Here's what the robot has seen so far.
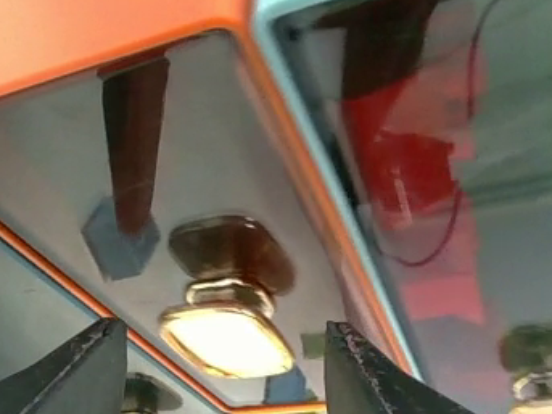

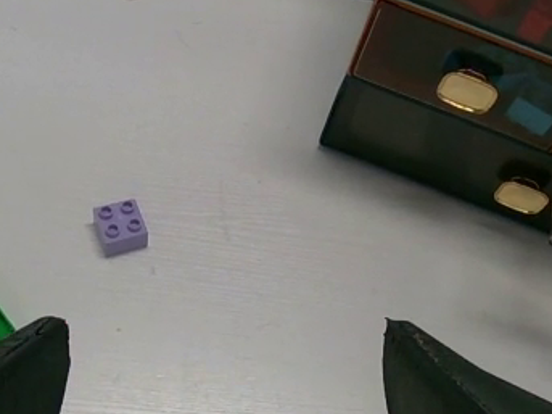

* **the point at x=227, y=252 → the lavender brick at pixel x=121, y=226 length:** 8.2 cm
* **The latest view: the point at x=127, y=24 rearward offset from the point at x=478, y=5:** 17.8 cm
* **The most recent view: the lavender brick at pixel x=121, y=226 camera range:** 44.7 cm
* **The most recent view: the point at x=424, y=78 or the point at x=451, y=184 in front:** the point at x=424, y=78
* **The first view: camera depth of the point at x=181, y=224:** 13.0 cm
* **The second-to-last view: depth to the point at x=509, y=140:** 11.2 cm
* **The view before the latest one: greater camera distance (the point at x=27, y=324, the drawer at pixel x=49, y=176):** the point at x=27, y=324
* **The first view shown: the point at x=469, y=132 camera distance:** 11.0 cm
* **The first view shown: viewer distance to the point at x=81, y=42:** 9.9 cm
